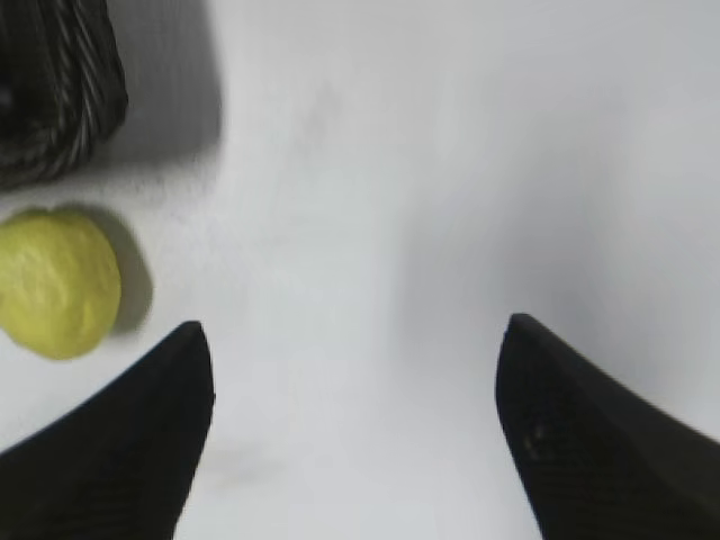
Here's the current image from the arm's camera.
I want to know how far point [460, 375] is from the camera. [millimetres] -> 329 mm.
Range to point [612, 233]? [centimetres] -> 31.3 cm.
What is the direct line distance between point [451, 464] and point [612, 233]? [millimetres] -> 165 mm.
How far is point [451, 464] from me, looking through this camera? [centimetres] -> 33.6 cm.
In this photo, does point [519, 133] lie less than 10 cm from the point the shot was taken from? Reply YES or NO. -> NO.
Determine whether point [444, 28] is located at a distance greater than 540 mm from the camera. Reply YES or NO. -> NO.
